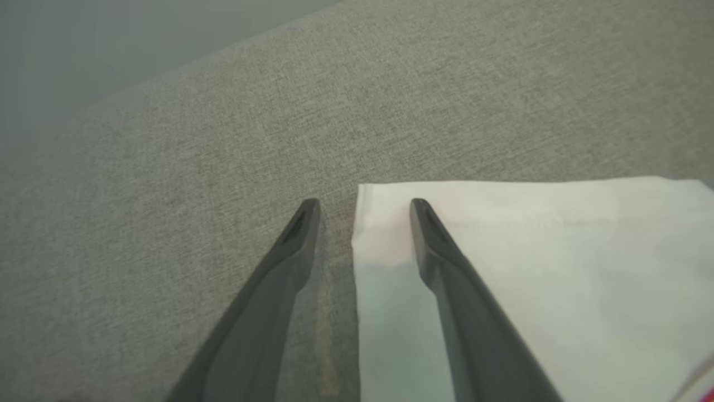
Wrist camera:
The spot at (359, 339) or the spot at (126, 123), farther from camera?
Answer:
spot at (126, 123)
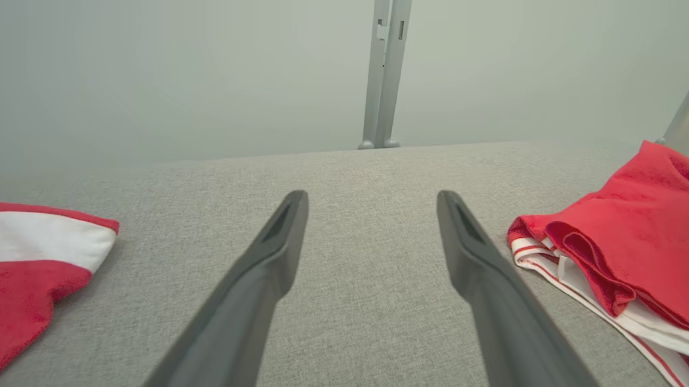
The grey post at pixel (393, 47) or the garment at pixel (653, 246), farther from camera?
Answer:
grey post
